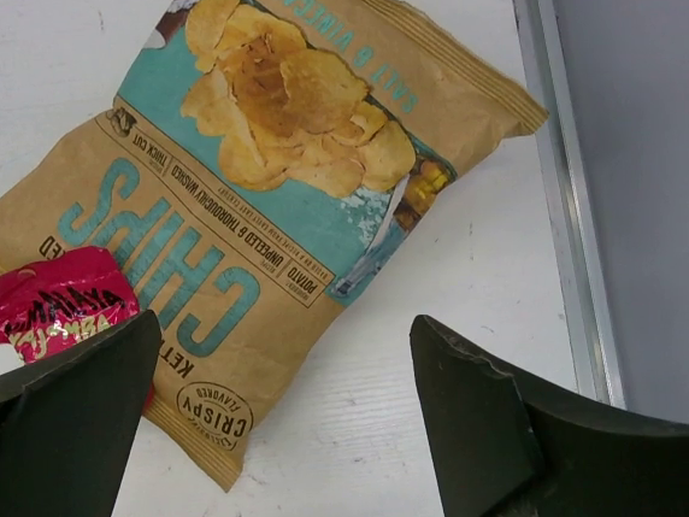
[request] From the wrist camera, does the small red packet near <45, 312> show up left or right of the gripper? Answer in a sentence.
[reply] Relative to my fingers, the small red packet near <45, 312> is on my left.
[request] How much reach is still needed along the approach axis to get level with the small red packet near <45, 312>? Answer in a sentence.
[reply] Along where the gripper points, the separation between its tips and the small red packet near <45, 312> is 5.2 cm.
